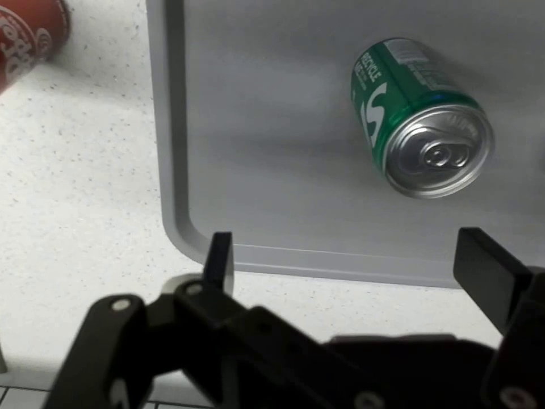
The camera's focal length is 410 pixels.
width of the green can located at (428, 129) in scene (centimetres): 5.3
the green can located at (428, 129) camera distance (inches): 7.8
